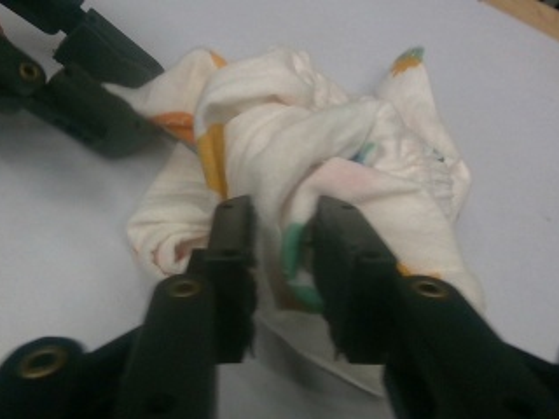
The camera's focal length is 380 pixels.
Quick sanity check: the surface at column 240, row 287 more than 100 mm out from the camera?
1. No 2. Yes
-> 1
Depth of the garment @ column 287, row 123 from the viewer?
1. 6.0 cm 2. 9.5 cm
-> 2
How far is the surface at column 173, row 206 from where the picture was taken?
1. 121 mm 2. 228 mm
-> 1
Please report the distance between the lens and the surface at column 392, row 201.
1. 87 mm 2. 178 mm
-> 1
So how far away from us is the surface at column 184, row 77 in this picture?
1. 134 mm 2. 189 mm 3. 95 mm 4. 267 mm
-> 1
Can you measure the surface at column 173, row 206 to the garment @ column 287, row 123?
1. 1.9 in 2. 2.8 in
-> 1
